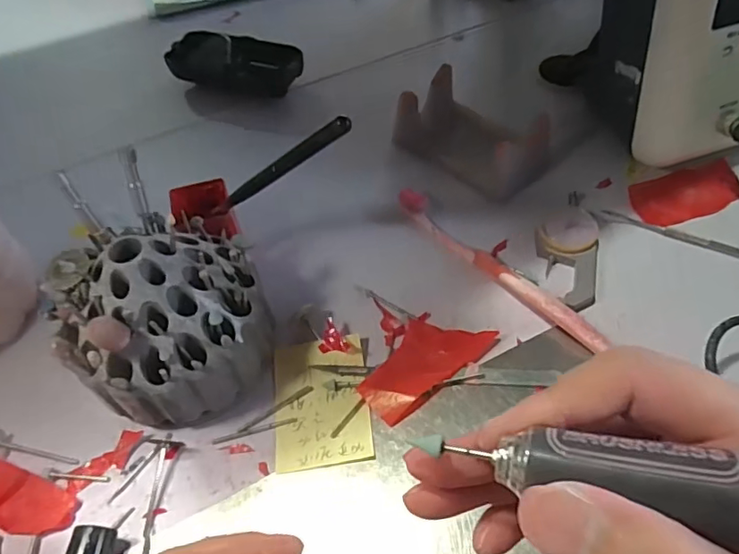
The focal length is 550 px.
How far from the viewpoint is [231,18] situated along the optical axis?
56.9 cm

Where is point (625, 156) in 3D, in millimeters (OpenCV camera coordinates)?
(188, -87, 400)

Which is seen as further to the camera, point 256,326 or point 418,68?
point 418,68

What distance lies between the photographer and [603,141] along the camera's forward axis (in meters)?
0.408

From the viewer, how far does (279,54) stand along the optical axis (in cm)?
46.6

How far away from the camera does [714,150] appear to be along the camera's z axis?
1.209 feet

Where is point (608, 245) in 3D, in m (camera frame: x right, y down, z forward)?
(0.158, -0.020, 0.356)

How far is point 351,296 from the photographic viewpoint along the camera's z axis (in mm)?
344

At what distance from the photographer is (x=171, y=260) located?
26.7 cm

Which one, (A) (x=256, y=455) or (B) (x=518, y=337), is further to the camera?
(B) (x=518, y=337)

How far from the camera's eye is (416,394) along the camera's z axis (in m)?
0.291

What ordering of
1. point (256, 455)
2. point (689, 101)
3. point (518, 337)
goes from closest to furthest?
point (256, 455) < point (518, 337) < point (689, 101)

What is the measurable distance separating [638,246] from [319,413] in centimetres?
23.2

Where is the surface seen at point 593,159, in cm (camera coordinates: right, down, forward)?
(16.6, -8.5, 40.3)

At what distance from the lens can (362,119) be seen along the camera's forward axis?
17.67 inches

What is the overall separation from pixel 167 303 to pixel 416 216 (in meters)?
0.178

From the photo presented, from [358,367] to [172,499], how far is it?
0.382ft

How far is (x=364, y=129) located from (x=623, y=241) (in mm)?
212

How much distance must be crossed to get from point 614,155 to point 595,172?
0.070 ft

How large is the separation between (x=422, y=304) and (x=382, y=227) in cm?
7.0

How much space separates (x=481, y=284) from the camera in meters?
0.341

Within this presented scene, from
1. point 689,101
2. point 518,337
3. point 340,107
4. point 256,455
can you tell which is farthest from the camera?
point 340,107
